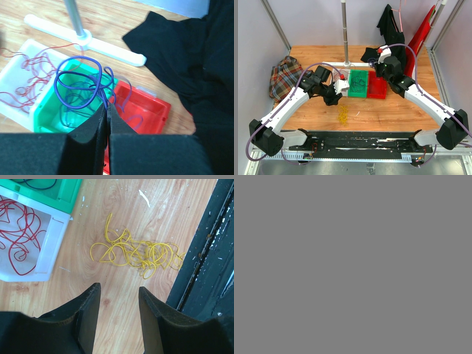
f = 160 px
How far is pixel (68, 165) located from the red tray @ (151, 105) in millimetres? Just about 331 millimetres.
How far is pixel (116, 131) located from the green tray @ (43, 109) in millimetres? Just about 283 millimetres.
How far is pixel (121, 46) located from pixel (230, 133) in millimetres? Just about 352 millimetres.
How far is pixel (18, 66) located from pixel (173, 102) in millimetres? Just about 386 millimetres.
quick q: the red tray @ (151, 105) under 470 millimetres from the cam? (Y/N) Y.
